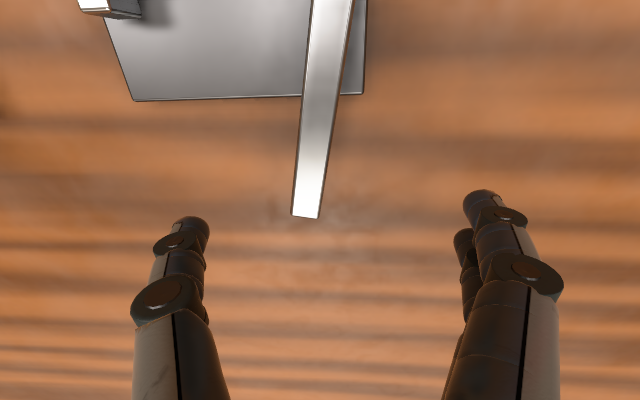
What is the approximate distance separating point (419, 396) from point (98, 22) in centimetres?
43.7

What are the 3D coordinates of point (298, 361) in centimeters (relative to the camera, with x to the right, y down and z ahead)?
(-2.3, 17.6, 28.3)

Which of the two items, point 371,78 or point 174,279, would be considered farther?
point 371,78

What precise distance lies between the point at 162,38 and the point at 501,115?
189 mm

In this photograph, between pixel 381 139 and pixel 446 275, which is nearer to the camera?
pixel 381 139

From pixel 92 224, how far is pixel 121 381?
24.4cm

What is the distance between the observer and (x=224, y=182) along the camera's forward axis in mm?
181

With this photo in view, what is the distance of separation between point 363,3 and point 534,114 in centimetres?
11.7

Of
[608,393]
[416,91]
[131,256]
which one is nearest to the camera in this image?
[416,91]

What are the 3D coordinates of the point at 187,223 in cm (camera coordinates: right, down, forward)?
(-5.7, 1.0, 11.2)

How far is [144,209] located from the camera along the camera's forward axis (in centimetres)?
19.5

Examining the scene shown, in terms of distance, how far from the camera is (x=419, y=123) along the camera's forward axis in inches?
6.15

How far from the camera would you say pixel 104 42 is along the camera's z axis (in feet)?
0.468

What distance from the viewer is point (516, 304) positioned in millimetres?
56

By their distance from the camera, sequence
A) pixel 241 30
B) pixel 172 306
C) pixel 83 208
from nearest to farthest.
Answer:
pixel 172 306
pixel 241 30
pixel 83 208

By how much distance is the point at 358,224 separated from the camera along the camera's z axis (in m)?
0.193

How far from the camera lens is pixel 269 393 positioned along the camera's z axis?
1.046 ft

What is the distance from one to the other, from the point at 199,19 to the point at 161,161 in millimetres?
93

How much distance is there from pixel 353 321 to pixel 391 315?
3.6cm

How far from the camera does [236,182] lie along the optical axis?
18.1 centimetres

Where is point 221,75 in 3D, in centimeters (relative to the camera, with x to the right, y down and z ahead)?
(-5.2, -6.6, 13.7)

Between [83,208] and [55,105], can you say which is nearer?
[55,105]

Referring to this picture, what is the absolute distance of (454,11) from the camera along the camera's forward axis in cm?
12.9
